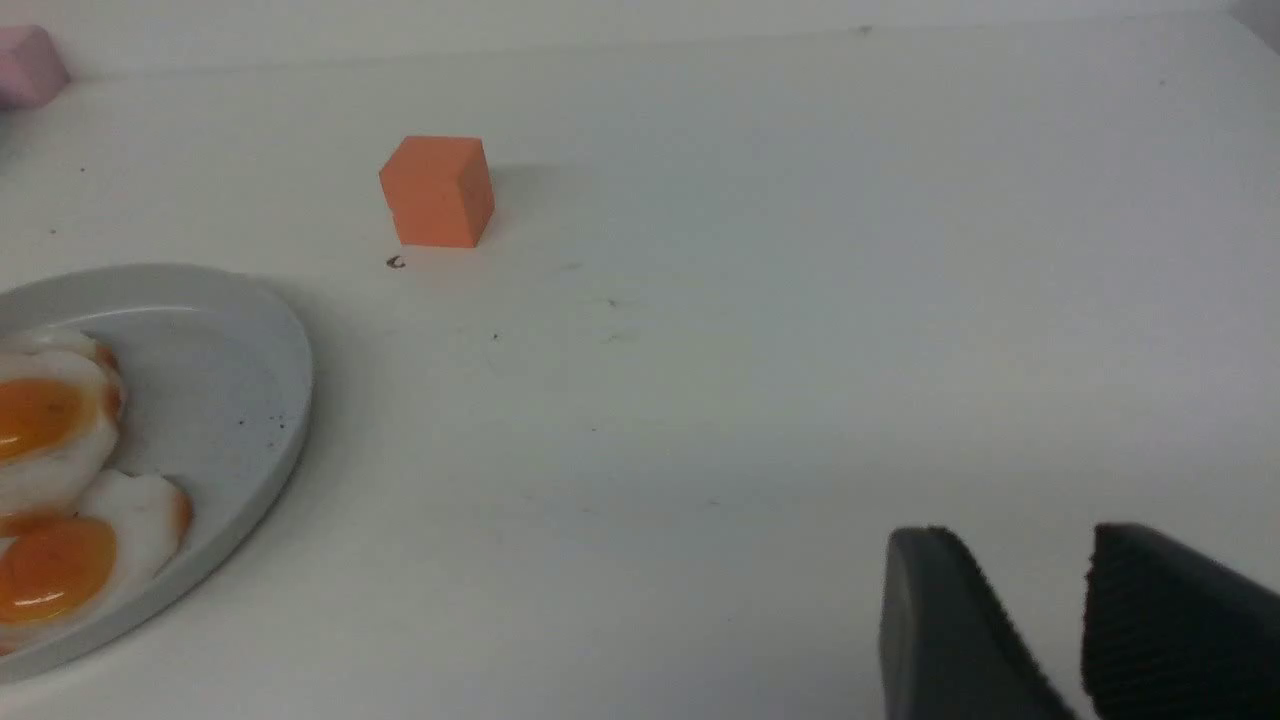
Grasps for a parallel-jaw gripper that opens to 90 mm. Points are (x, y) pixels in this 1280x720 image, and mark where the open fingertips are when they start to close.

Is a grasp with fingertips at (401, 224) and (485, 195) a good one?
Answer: No

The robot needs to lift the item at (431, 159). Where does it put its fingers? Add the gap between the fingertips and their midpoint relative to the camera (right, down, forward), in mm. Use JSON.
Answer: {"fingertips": [[380, 208], [506, 212]], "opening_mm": 60, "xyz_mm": [-98, -75, 412]}

